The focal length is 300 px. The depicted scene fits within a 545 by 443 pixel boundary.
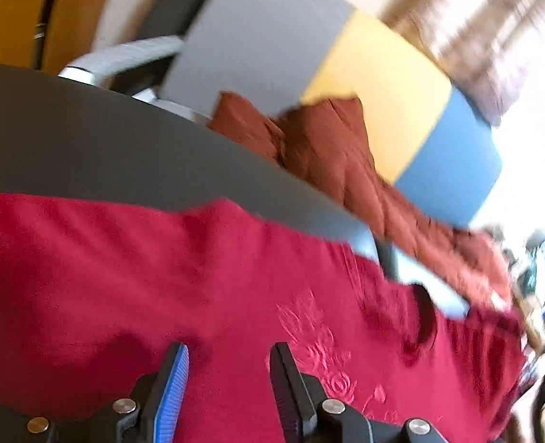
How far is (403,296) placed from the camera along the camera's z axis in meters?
0.295

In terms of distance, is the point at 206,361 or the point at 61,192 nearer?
the point at 206,361

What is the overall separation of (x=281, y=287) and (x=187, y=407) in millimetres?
109

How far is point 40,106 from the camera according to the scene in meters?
0.239

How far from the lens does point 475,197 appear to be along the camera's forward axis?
888 mm

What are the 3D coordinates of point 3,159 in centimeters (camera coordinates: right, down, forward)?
(-22.5, -6.7, 17.1)

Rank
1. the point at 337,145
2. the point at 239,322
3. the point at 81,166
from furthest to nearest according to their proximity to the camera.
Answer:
the point at 337,145 → the point at 81,166 → the point at 239,322

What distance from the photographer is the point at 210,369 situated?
0.463 ft

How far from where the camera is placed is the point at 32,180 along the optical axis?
175 mm

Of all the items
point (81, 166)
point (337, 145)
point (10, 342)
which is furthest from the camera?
point (337, 145)

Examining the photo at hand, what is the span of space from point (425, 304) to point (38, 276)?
36.1 centimetres

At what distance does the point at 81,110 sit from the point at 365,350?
14.54 inches

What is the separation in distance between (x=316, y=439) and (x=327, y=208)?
1.026 feet

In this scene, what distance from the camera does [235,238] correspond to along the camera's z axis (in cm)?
21.2

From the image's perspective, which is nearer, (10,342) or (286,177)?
(10,342)

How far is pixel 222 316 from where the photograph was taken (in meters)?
0.167

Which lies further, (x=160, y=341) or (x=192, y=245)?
(x=192, y=245)

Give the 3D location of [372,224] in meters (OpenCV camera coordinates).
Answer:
(0.192, 0.001, 0.542)

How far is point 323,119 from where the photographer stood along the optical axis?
0.591 m

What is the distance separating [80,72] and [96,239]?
410mm

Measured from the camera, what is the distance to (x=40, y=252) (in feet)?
0.420

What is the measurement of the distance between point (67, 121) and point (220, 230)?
212mm

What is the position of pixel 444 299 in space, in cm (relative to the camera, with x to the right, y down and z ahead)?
(28.0, 11.0, 40.2)
